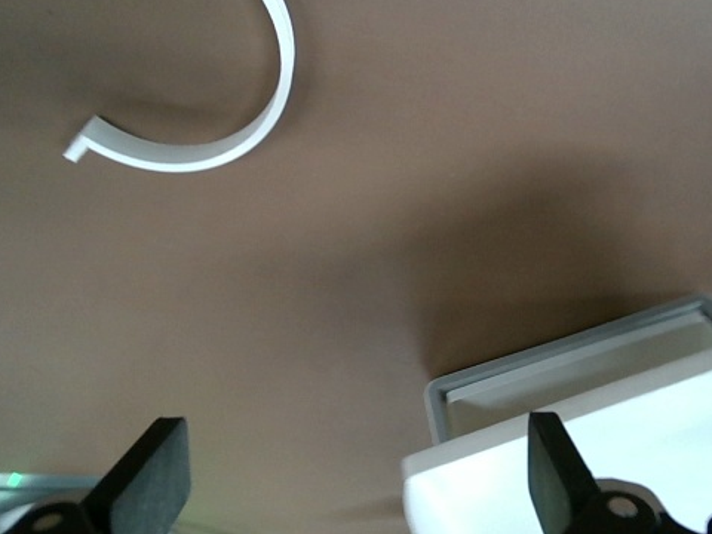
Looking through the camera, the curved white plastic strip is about 37.3 centimeters away.
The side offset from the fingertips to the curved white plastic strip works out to 18.3 centimeters left.
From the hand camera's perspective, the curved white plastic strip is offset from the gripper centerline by 9.1 centimeters up.
